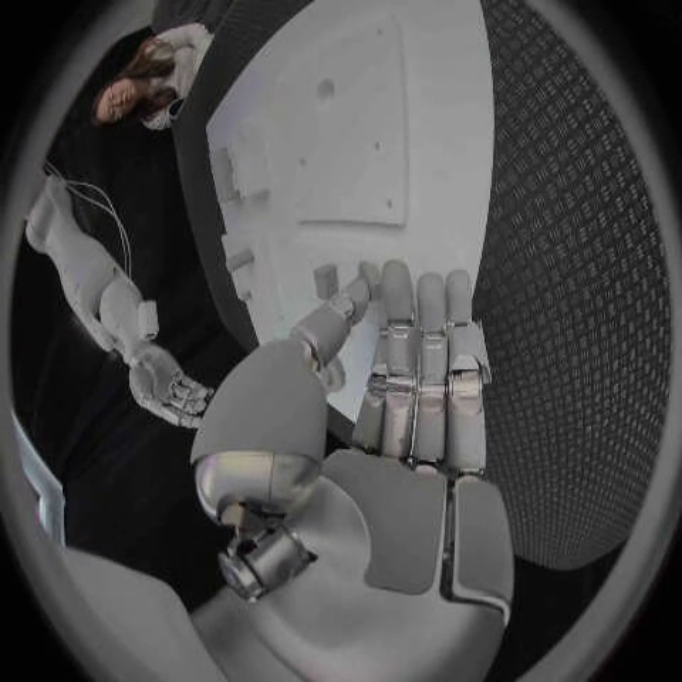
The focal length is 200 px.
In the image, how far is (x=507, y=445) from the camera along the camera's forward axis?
0.13 metres

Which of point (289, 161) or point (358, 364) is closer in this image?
point (289, 161)

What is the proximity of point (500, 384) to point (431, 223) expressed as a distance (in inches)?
4.25

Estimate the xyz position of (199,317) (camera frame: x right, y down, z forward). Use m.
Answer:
(-0.977, -0.137, 1.099)

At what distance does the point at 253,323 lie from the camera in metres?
0.37

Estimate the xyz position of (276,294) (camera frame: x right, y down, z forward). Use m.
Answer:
(-0.091, -0.052, 0.252)

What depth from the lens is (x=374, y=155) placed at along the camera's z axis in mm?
98

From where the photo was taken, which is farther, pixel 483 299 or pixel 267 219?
pixel 267 219

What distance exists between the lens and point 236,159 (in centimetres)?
16.7

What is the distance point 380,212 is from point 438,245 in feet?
0.13

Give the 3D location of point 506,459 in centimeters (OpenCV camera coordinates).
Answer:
(16.0, 9.2, 13.4)

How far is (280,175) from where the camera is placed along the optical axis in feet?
0.51

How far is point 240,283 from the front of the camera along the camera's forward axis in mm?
296

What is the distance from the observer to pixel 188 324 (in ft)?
3.41

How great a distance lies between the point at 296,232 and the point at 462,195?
0.494ft

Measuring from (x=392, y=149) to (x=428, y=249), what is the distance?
0.178 ft

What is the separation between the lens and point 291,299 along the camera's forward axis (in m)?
0.24

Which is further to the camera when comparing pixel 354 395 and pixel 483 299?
pixel 354 395

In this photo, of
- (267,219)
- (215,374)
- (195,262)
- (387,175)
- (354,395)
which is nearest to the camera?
(387,175)

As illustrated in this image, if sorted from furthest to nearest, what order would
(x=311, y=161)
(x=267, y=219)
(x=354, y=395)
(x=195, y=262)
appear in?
(x=195, y=262), (x=354, y=395), (x=267, y=219), (x=311, y=161)

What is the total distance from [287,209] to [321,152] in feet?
0.22

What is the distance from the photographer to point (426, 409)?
9.0 cm
